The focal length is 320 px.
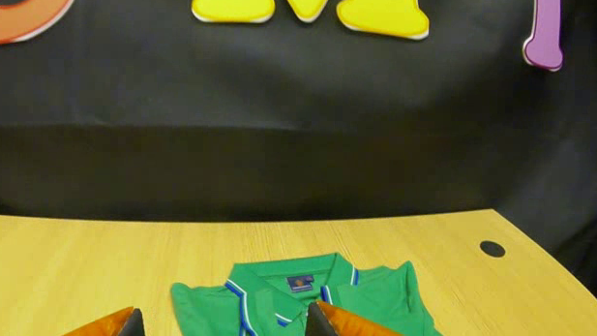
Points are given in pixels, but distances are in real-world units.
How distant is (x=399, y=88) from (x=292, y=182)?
216mm

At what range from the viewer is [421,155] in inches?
18.55

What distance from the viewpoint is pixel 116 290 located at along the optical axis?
0.288 m

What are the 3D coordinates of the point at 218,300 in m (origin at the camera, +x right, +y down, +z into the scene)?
(-0.084, 0.165, 0.302)

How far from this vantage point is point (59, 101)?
0.314 metres

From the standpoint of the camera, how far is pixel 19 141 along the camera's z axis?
311 mm

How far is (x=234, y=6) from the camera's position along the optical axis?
12.79 inches

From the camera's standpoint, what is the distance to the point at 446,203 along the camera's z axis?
1.854ft

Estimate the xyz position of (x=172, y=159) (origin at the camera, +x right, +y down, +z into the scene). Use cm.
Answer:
(-16.4, -1.5, 38.2)

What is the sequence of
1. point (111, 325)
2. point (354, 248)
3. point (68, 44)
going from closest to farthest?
point (111, 325)
point (68, 44)
point (354, 248)

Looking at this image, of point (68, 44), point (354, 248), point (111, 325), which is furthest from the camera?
point (354, 248)

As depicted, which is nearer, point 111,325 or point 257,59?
point 111,325

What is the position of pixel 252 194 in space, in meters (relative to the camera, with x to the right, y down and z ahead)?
(-0.065, 0.042, 0.430)

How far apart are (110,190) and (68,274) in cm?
15.0

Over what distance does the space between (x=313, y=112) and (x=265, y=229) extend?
20.6cm

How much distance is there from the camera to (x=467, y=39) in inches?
16.06

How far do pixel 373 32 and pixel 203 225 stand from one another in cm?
39.6

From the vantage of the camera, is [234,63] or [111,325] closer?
[111,325]

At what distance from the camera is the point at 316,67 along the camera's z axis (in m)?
0.373

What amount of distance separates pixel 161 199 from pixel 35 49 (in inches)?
12.43

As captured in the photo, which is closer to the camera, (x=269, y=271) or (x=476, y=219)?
(x=269, y=271)

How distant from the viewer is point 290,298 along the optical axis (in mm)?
316

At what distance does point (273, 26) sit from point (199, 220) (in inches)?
12.79
